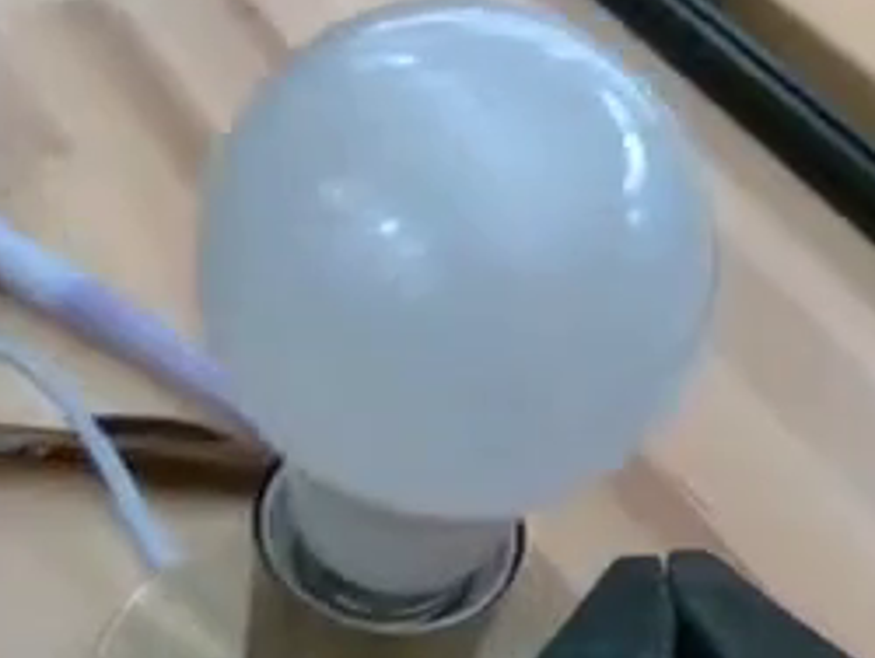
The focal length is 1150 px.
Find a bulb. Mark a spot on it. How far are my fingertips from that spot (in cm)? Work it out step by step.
Where the fingertips would meet: pixel (677, 622), depth: about 10.9 cm
Bulb: pixel (453, 201), depth: about 10.7 cm
Forward = object depth - fingertip depth = 10.7 - 10.9 = -0.2 cm
Right of the fingertips: about -2.1 cm
Down from the fingertips: about -4.0 cm
Distance = sqrt(forward^2 + right^2 + down^2) = sqrt((-0.2)^2 + (-2.1)^2 + (-4.0)^2) = 4.5 cm
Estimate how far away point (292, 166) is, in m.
0.111
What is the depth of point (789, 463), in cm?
31.0
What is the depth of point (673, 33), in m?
0.445
